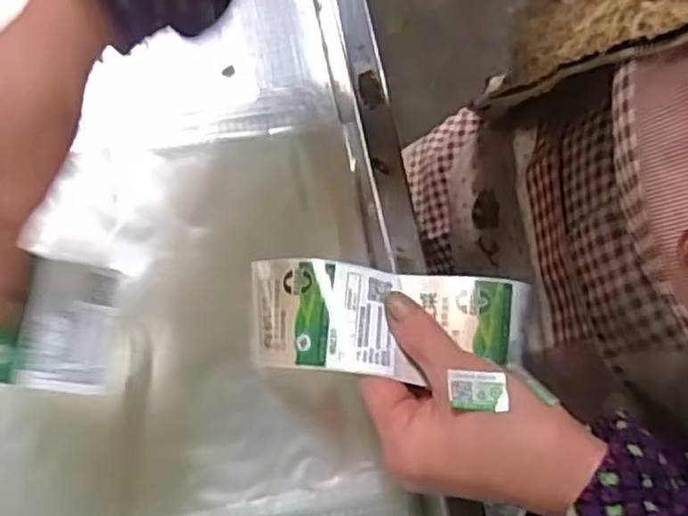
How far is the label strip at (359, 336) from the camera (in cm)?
37.1
